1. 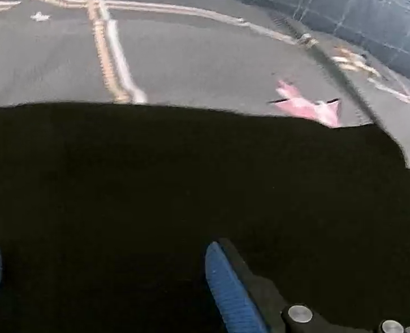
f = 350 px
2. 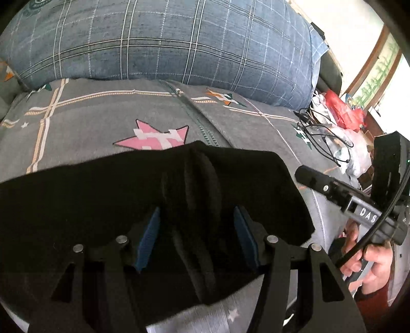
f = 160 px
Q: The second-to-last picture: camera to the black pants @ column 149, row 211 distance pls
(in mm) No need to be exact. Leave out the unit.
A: 141
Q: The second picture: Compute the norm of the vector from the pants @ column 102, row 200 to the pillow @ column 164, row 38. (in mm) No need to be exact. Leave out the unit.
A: 338
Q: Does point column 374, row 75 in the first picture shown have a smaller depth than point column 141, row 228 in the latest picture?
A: no
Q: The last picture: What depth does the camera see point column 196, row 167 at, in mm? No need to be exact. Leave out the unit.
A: 136
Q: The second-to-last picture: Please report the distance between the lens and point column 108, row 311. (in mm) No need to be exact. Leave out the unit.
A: 115
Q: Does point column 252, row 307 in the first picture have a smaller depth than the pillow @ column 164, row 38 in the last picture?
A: yes
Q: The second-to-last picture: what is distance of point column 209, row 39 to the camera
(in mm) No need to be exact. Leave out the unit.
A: 289
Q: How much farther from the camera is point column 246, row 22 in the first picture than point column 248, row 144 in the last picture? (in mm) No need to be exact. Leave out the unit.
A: 110
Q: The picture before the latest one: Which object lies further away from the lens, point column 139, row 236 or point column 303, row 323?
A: point column 139, row 236
